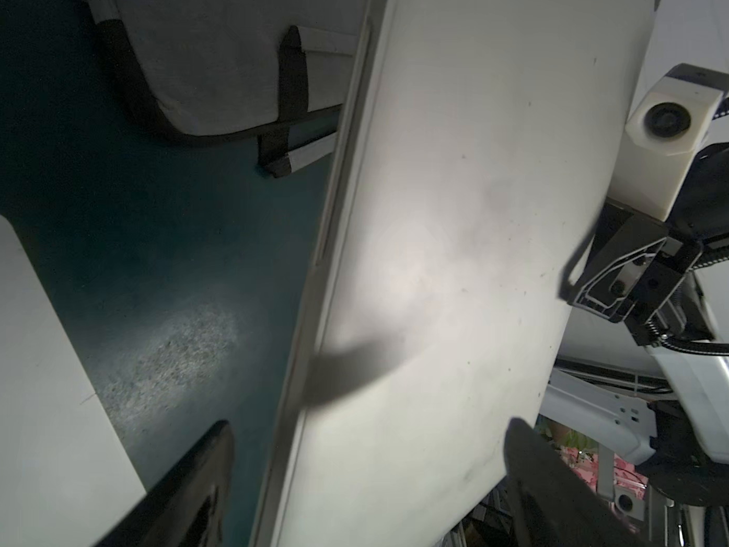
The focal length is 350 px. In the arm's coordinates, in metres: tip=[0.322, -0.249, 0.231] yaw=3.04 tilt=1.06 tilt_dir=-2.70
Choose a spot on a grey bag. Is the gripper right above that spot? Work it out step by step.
Grey bag: pixel (207, 33)
Where the gripper would land: (353, 438)
Error right in the image ≈ 0.064 m, after correcting for the viewing angle (in raw pixels, the point is left of the landing spot)
Error up in the image ≈ 0.190 m
Image right, in the arm's axes = (cos(yaw), sin(yaw)) = (cos(3.04), sin(3.04)) = (-0.995, 0.101)
Image up, in the arm's axes = (-sin(yaw), cos(yaw)) = (-0.101, -0.995)
Move = error right × image right + error up × image up = 0.064 × (-0.995, 0.101) + 0.190 × (-0.101, -0.995) = (-0.083, -0.183) m
Target = tip + move = (0.322, -0.249) + (-0.083, -0.183) = (0.239, -0.432) m
Length of the move = √((-0.083)² + (-0.183)²) = 0.201 m
Lined up (within 0.02 m)? 0.201 ≥ 0.02, so no
